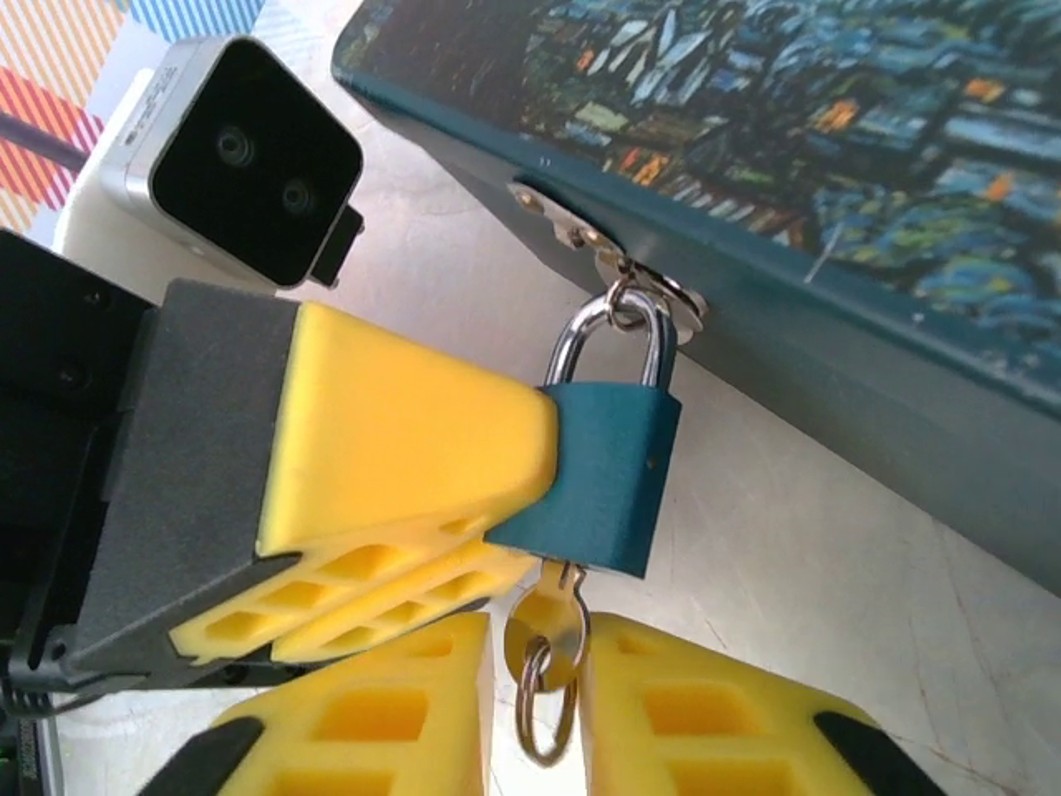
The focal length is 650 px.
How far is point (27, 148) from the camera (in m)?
0.523
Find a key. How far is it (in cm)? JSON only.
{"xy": [547, 617], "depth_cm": 8.3}
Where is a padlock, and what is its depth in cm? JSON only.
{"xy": [605, 473], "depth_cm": 8.3}
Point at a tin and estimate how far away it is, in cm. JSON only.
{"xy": [862, 166], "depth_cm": 6.5}
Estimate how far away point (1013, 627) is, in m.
0.106
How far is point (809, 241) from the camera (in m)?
0.065
